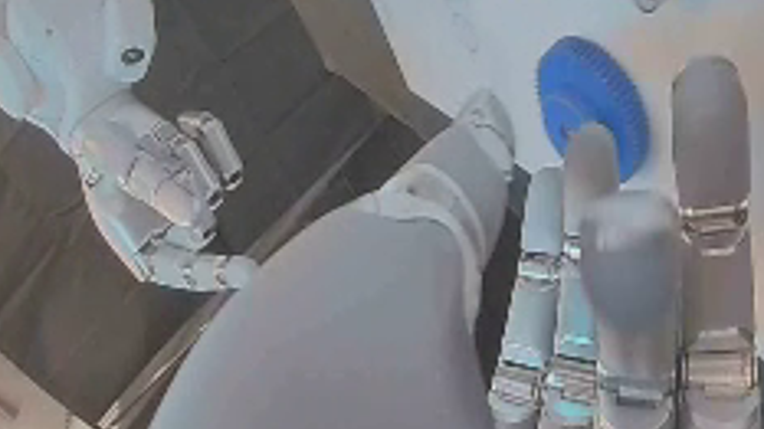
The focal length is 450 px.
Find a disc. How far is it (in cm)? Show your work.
Location: (595, 106)
Edge pixels: (540, 59), (642, 161)
Span in pixels = √((642 − 540)² + (161 − 59)²) = 144 px
True span ≈ 5.4 cm
Depth = focal length × true span / span in pixels = 450 × 5.4 / 144 = 16.9 cm
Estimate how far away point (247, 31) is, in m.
1.126
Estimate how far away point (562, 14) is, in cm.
17.1
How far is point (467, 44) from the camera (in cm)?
24.5
